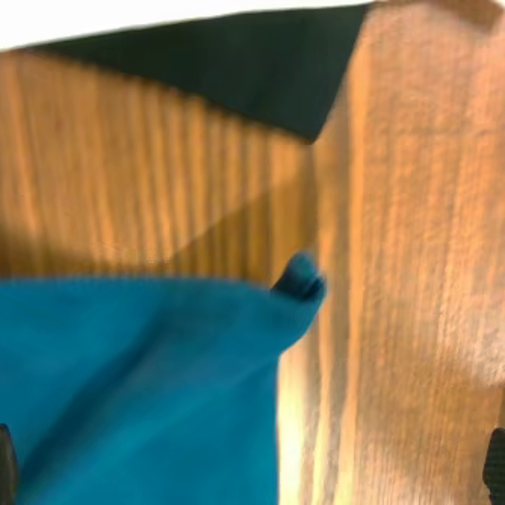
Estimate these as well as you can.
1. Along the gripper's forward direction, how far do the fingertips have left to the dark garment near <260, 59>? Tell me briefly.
13.0 cm more.
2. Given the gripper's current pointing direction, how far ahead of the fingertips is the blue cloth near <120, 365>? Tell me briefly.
The blue cloth near <120, 365> is 11.5 cm ahead.
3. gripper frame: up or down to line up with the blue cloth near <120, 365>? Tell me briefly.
It's down in the gripper's frame.
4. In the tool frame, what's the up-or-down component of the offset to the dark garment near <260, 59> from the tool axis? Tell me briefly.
Estimate: 6.7 cm up.
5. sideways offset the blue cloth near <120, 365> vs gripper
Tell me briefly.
Roughly 6.6 cm left.
